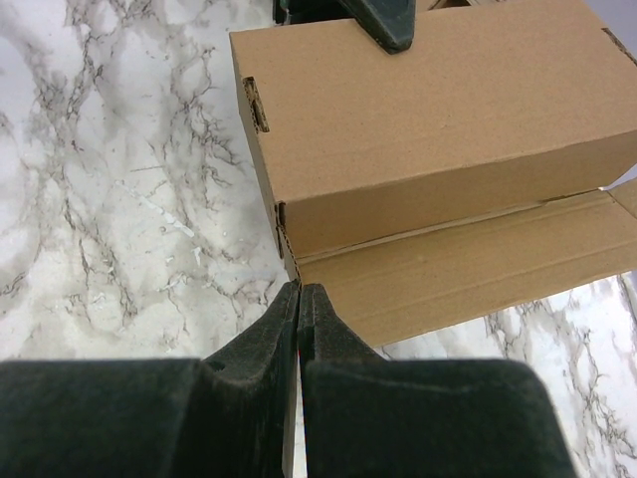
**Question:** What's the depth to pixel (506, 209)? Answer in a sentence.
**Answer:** The estimated depth of pixel (506, 209) from the camera is 18.7 centimeters.

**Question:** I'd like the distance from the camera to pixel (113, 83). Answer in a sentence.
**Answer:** The distance between the camera and pixel (113, 83) comes out to 40.2 centimeters.

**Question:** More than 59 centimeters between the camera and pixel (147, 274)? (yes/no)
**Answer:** No.

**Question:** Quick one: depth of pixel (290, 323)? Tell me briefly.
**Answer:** Along the camera's viewing axis, pixel (290, 323) is 10.2 centimeters out.

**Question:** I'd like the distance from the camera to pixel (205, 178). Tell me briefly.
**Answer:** Measured from the camera, pixel (205, 178) is 40.0 centimeters away.

